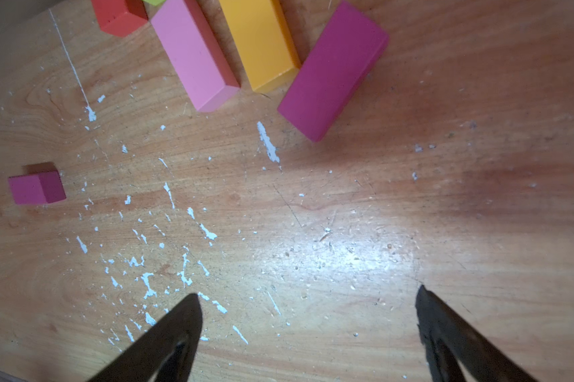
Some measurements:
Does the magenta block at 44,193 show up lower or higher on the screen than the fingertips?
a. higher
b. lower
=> a
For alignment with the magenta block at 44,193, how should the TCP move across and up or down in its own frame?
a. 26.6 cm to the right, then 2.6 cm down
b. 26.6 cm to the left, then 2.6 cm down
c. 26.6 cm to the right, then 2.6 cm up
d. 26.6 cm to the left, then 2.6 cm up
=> b
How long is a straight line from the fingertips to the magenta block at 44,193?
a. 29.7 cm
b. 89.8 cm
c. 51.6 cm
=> a
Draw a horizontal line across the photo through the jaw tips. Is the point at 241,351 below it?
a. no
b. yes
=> b
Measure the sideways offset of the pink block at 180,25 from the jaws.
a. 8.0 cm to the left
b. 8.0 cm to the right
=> a
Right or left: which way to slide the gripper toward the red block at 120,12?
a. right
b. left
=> b
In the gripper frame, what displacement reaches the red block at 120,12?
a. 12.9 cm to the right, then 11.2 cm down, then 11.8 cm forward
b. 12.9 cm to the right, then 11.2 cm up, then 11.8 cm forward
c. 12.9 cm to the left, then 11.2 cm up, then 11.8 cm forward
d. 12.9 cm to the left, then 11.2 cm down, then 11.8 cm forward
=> c
